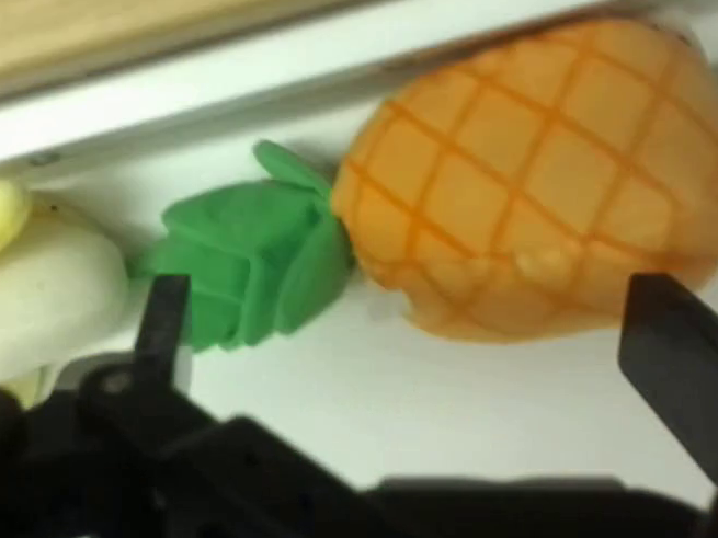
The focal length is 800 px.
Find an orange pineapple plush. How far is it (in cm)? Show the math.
Pixel: (544, 176)
Edge pixels: (483, 51), (607, 324)
Apparent span = sqrt((607 - 483)^2 + (324 - 51)^2) = 300 px
Physical span ≈ 7.1 cm
Distance from the camera = focal length * physical span / apparent span = 800 * 7.1 / 300 = 18.9 cm
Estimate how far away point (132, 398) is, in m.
0.112
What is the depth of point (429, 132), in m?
0.198
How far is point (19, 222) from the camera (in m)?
0.223
